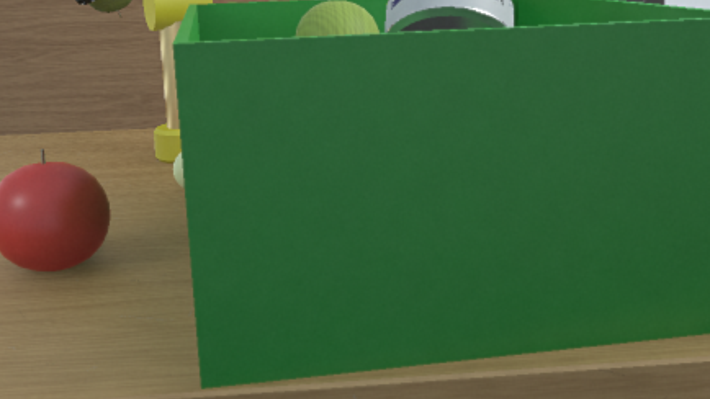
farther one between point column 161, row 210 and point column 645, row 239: point column 161, row 210
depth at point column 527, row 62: 454 mm
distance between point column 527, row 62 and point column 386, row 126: 76 mm
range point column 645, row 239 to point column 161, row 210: 452 mm
